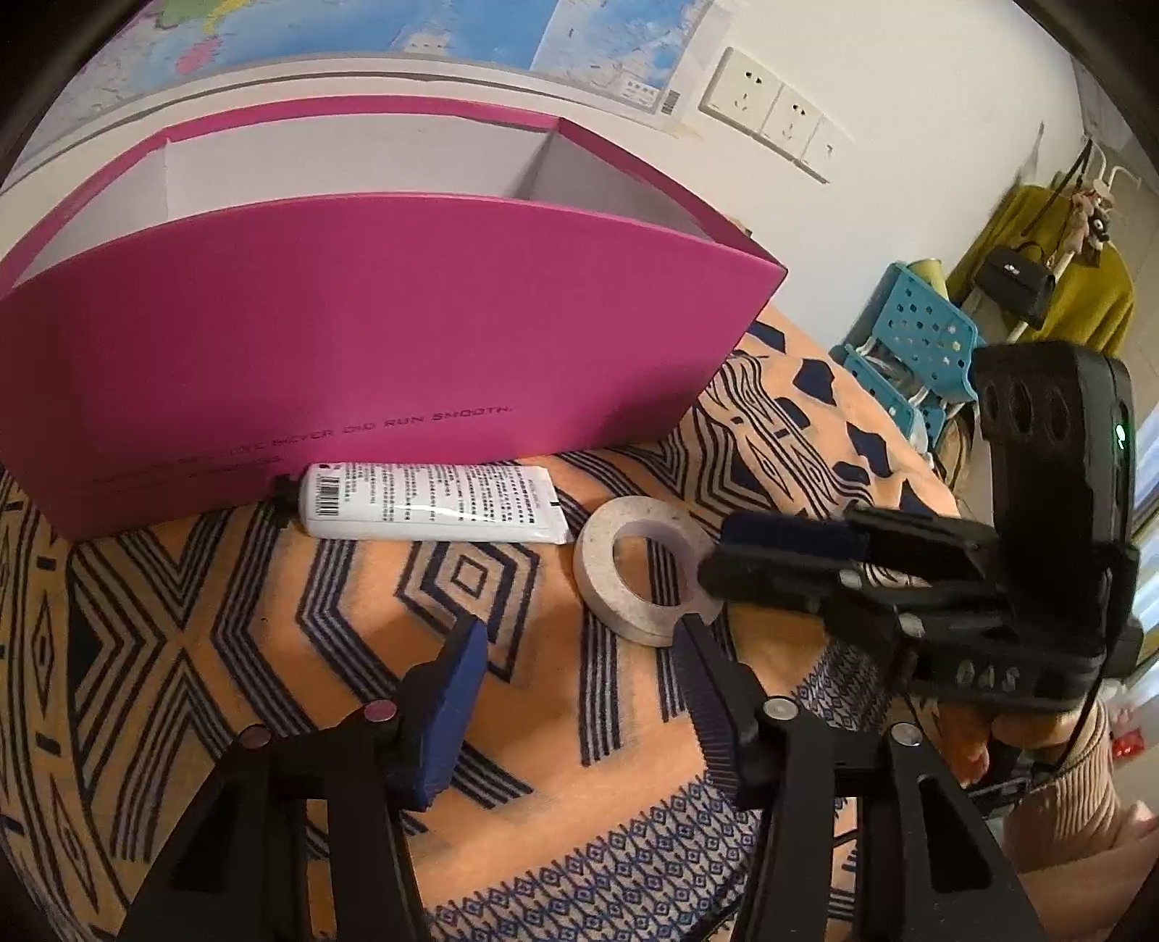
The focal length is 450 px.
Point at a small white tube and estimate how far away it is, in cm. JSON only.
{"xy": [344, 501], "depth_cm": 12.1}
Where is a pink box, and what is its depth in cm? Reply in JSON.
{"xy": [272, 289], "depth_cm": 7.4}
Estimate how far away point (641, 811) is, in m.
0.112
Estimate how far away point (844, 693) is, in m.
0.160
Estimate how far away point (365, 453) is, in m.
0.137
